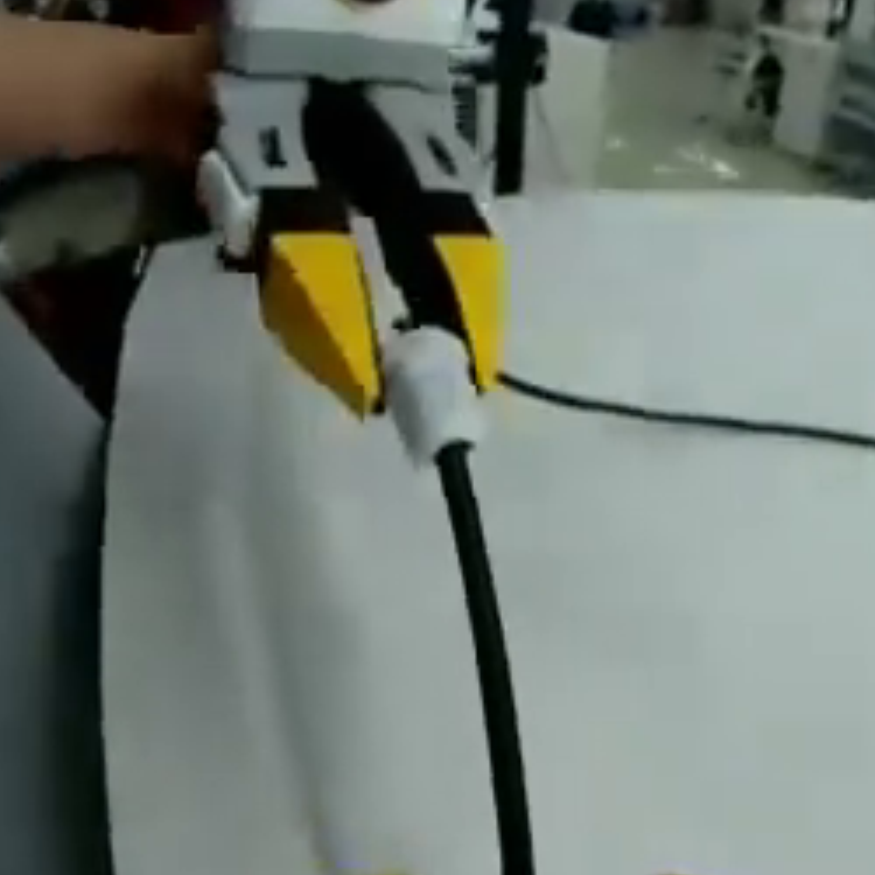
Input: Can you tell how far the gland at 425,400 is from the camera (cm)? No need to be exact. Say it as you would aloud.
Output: Sixteen centimetres.
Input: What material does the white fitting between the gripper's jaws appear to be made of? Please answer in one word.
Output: Plastic
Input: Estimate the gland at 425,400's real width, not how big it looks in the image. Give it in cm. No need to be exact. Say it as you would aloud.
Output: Two centimetres.
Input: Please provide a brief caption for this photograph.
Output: Yellow-tipped gripper above a white surface
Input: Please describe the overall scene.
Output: A gripper with yellow and black jaw tips is positioned at a white fitting from which a thick black cable extends over a white surface. A thinner black cable runs off to the right, and part of a person's arm is visible at the upper left. The background is a blurry indoor space with a pale floor.
